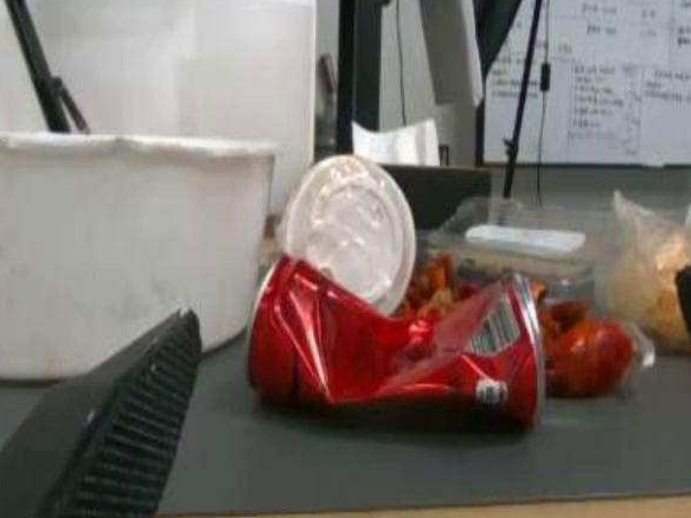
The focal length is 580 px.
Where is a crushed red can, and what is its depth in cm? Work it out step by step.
Position in the image: (325, 350)
Edge pixels: (250, 327), (541, 352)
Apparent size = sqrt((541 - 250)**2 + (352 - 327)**2) = 292 px
Physical size ~ 12.7 cm
Distance = focal length * physical size / apparent size = 580 * 12.7 / 292 = 25.2 cm
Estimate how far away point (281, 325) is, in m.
0.258
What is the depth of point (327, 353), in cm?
26.0
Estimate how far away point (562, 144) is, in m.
2.702
